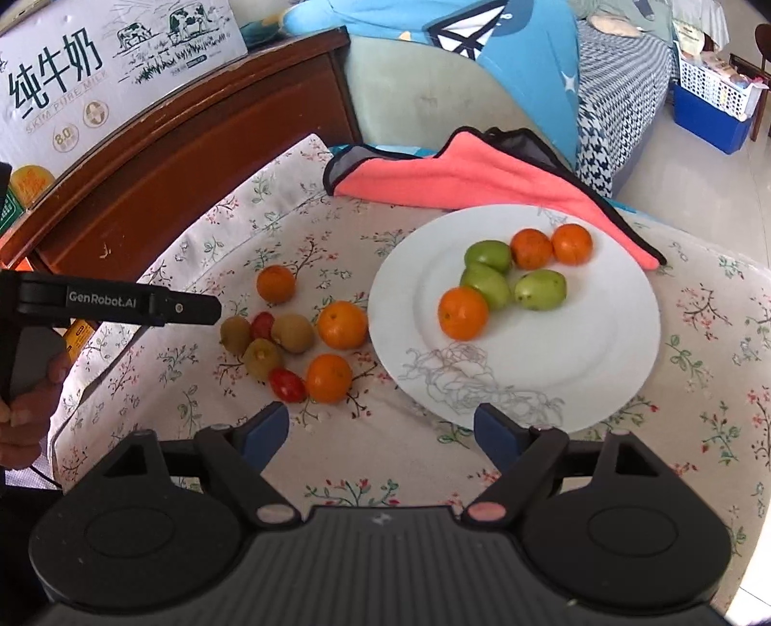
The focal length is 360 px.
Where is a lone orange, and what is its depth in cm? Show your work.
Location: (274, 283)
Edge pixels: (276, 265), (276, 305)
Apparent size = 305 − 265 = 40 px
Real size ≈ 3.2 cm
Distance from the camera = focal length × real size / apparent size = 360 × 3.2 / 40 = 28.8 cm
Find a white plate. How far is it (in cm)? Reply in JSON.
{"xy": [602, 375], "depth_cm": 18.0}
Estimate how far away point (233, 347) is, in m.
0.255
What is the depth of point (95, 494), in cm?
4.9
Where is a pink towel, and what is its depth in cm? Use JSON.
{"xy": [482, 178], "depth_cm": 30.3}
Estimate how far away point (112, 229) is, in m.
0.294
